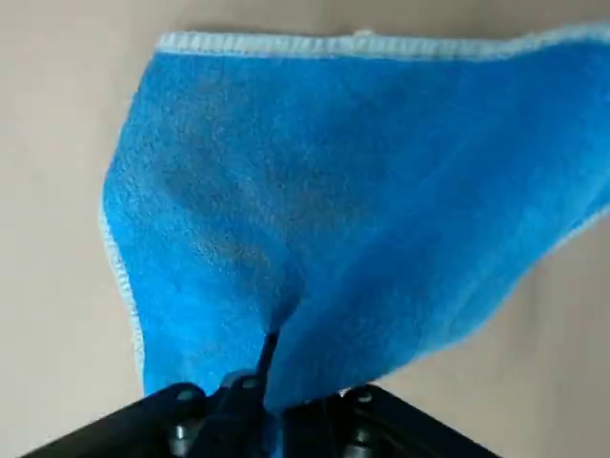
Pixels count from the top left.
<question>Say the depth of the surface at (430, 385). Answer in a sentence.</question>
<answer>It's about 17.9 cm away.</answer>
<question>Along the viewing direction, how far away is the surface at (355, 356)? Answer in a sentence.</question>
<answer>I'd estimate 12.3 cm.</answer>
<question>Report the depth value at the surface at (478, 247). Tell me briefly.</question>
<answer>About 13.3 cm from the camera.</answer>
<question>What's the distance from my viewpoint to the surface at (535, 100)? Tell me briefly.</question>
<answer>Approximately 12.3 cm.</answer>
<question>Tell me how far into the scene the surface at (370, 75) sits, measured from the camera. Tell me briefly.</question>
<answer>Roughly 13.2 cm.</answer>
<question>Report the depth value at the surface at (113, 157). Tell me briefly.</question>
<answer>Estimated at 14.3 cm.</answer>
